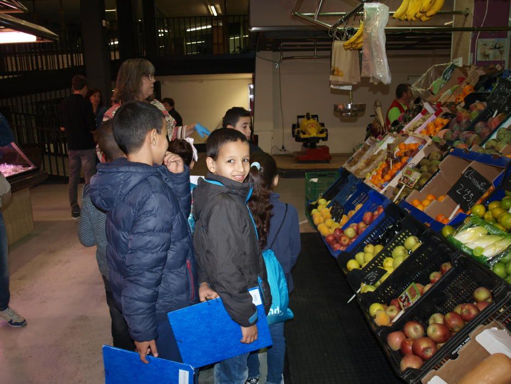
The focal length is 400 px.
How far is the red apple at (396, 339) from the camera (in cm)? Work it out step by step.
Endpoints: (396, 331), (396, 351)
Physical size ~ 11.0 cm
Apparent size = 351 - 331 = 20 px
Depth = focal length * physical size / apparent size = 400 * 11.0 / 20 = 220.0 cm
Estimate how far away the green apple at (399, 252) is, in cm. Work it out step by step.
Endpoints: (391, 252), (407, 252)
Physical size ~ 11.1 cm
Apparent size = 407 - 391 = 16 px
Depth = focal length * physical size / apparent size = 400 * 11.1 / 16 = 277.5 cm
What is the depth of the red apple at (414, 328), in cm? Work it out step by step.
Endpoints: (403, 330), (424, 330)
Physical size ~ 11.3 cm
Apparent size = 424 - 403 = 21 px
Depth = focal length * physical size / apparent size = 400 * 11.3 / 21 = 215.2 cm
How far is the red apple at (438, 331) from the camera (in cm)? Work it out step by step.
Endpoints: (426, 333), (450, 333)
Physical size ~ 12.1 cm
Apparent size = 450 - 426 = 24 px
Depth = focal length * physical size / apparent size = 400 * 12.1 / 24 = 201.7 cm
